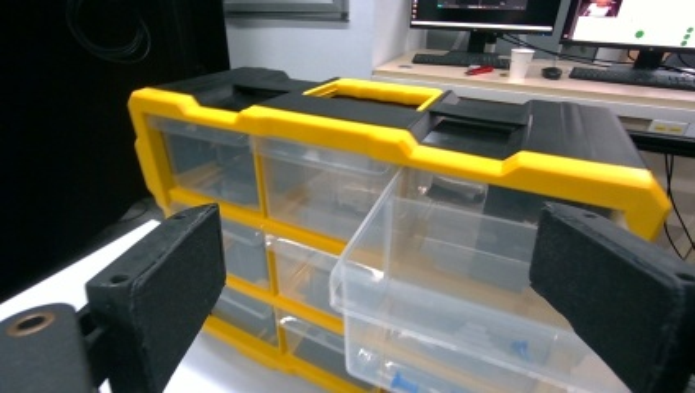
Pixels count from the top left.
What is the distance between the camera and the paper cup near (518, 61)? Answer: Approx. 1.260 meters.
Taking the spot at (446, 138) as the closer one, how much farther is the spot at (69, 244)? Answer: Approx. 1.130 meters.
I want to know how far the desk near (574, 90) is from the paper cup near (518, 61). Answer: Approx. 0.219 meters.
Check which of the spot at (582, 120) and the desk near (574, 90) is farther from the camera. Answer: The desk near (574, 90).
